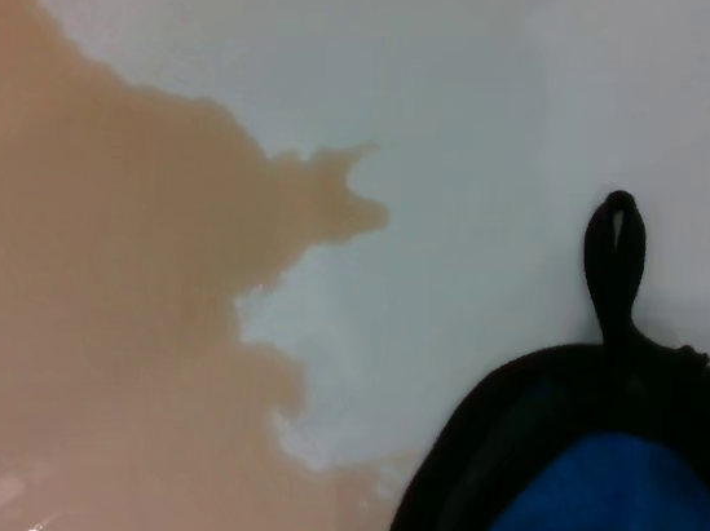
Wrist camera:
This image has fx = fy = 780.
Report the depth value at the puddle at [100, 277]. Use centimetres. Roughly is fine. Around 19 centimetres.
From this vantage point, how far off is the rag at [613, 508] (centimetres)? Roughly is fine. It's about 18 centimetres away.
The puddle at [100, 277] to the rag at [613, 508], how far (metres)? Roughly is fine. Looks like 0.13 metres.
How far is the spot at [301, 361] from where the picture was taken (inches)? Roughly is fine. Maybe 7 inches.
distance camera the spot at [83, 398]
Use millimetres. 187 millimetres.
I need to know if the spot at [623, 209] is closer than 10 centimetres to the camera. No.
